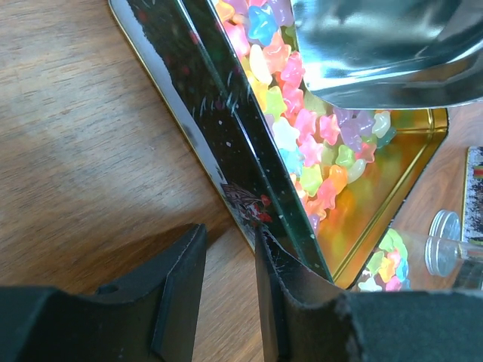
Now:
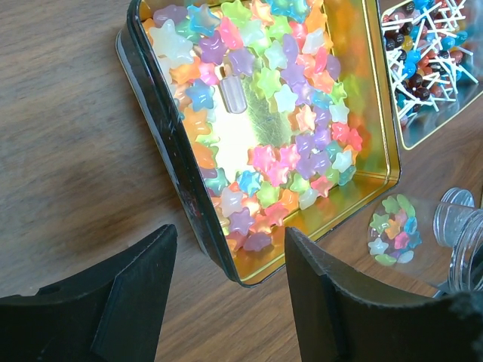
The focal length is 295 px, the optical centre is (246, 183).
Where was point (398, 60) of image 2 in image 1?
hidden
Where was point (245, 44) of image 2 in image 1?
hidden
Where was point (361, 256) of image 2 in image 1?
hidden
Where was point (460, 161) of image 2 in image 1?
[445, 181]
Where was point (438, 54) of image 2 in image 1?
hidden
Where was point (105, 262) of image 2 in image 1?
on the gripper
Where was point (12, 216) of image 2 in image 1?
out of view
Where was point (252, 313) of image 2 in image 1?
out of view
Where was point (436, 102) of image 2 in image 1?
hidden
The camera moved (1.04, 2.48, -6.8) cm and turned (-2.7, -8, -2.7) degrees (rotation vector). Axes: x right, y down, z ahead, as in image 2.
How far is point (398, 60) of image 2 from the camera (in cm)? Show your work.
Match in image 1: hidden, so can't triangulate
Depth by eye: about 28.0 cm
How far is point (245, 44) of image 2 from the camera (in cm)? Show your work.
Match in image 1: hidden, so can't triangulate
Depth by eye: about 20.2 cm
